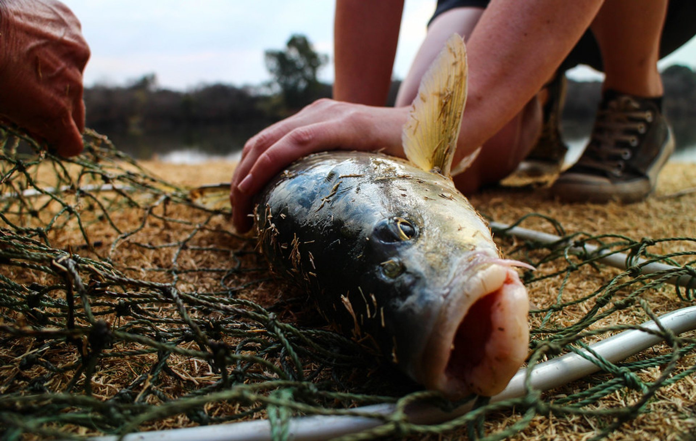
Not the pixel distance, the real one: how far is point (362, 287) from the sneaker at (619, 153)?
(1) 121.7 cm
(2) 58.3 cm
2
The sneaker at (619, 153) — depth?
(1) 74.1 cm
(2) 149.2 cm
1
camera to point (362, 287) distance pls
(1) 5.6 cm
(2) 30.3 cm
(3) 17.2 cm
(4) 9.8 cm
2
